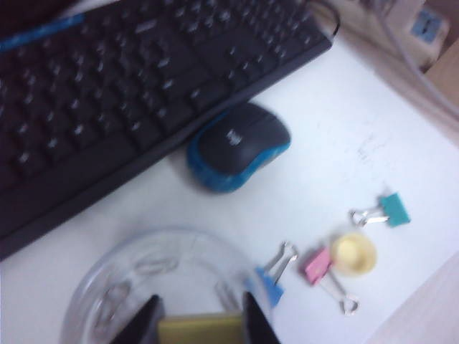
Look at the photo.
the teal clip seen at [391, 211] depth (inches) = 10.9
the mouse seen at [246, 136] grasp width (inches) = 2.1
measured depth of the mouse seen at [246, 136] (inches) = 9.7
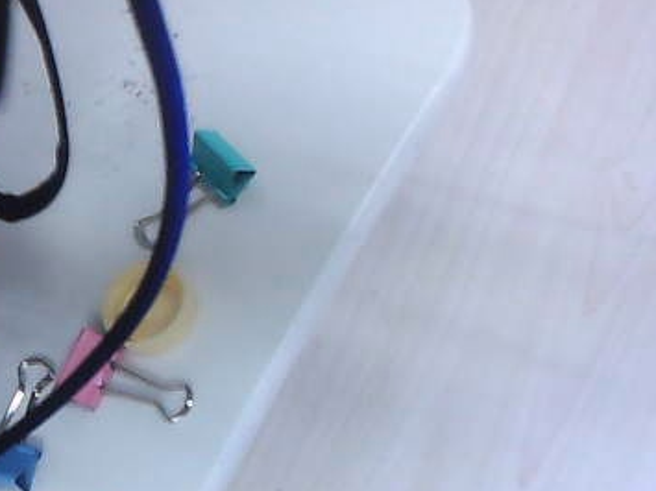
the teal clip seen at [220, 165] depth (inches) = 12.5
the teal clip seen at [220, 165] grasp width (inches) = 0.7
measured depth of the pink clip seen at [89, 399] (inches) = 12.0
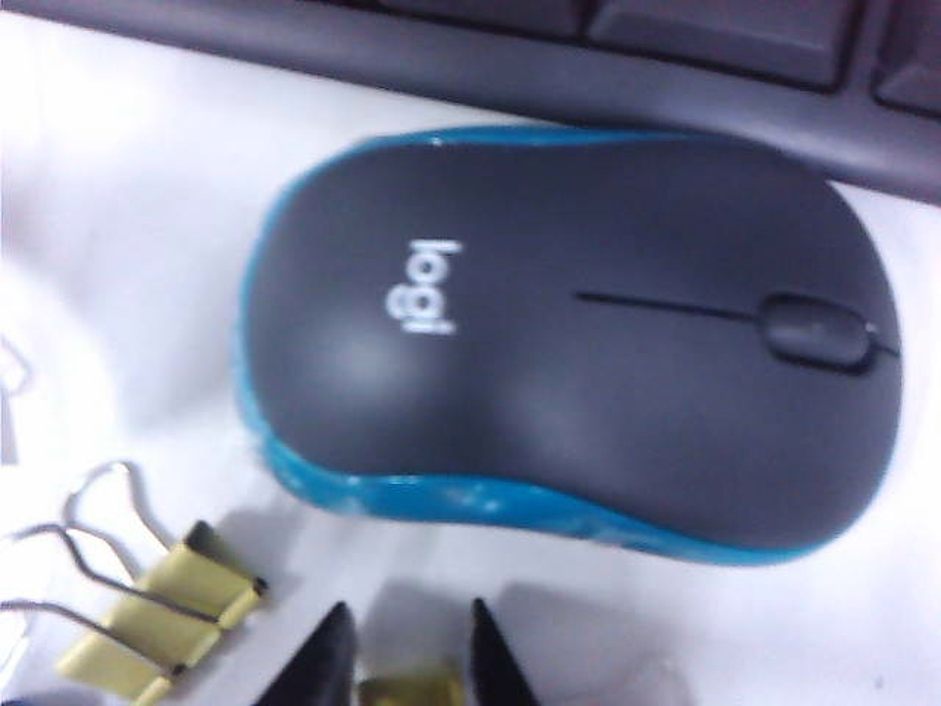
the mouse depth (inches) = 3.0
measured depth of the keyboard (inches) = 3.8
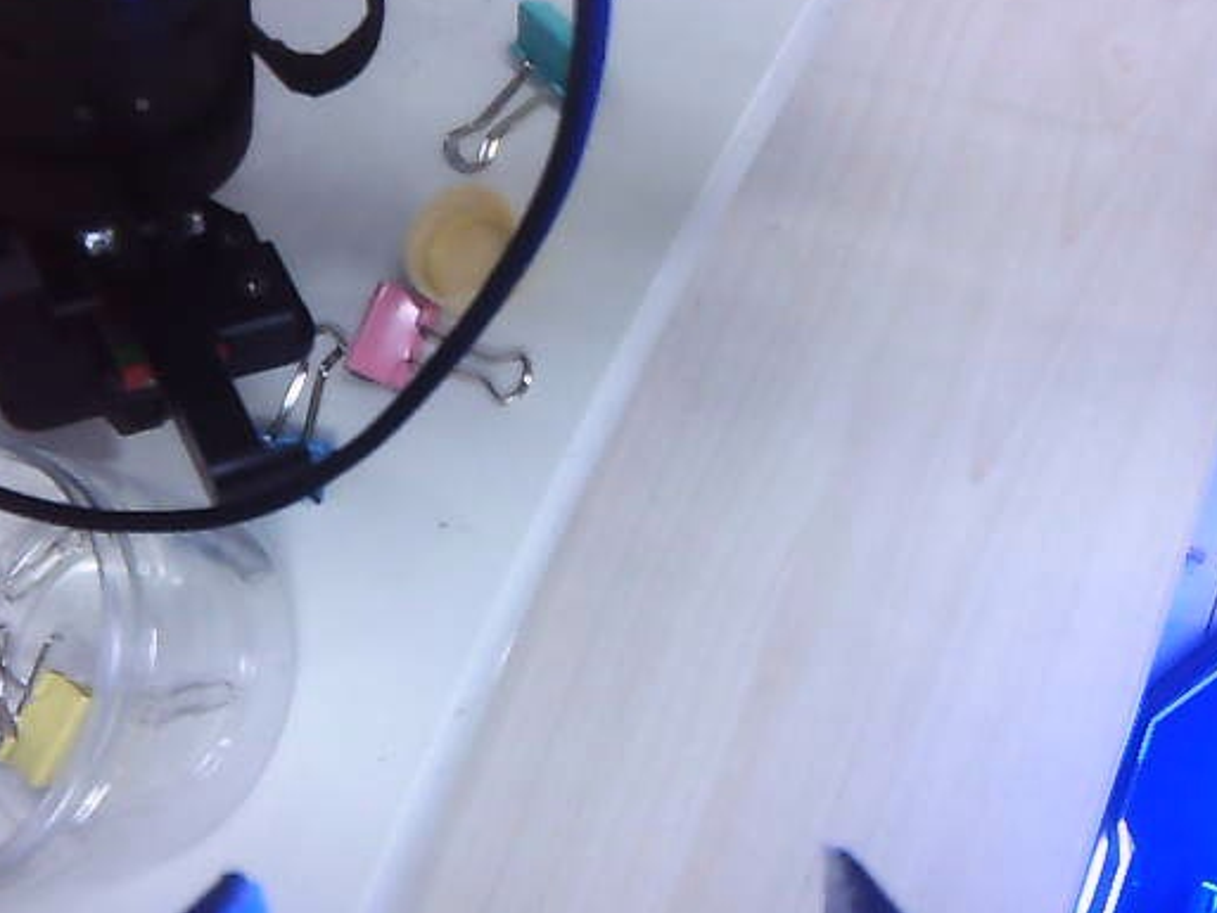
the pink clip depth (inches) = 11.3
